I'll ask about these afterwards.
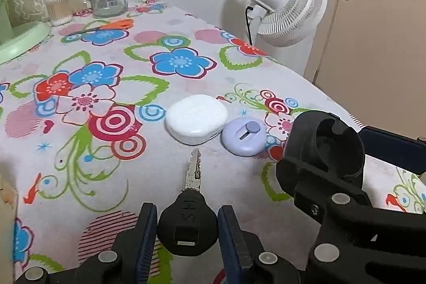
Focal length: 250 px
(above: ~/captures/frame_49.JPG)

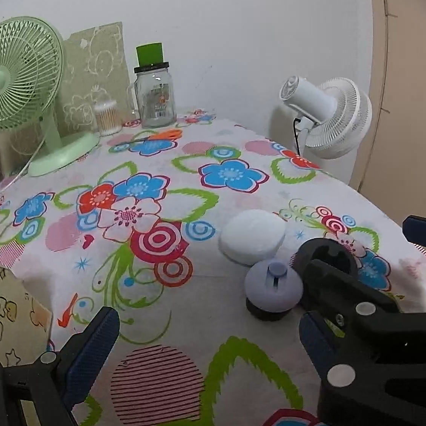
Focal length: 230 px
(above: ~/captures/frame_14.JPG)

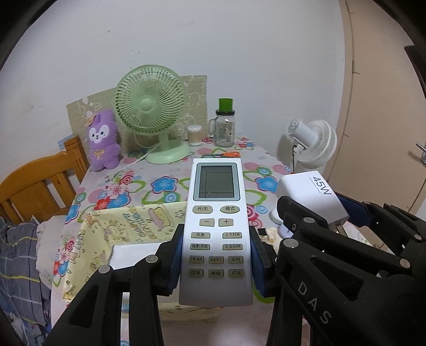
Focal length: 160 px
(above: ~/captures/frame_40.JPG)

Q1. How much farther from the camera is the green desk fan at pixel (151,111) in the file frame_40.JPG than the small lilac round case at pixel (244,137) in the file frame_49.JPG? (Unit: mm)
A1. 185

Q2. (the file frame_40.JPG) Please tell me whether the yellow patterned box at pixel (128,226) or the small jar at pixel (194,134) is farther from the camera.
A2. small jar

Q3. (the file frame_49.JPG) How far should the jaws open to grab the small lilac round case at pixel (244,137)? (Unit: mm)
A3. 41

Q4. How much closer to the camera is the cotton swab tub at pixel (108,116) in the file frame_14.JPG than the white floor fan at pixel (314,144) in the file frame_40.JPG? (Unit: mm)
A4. 299

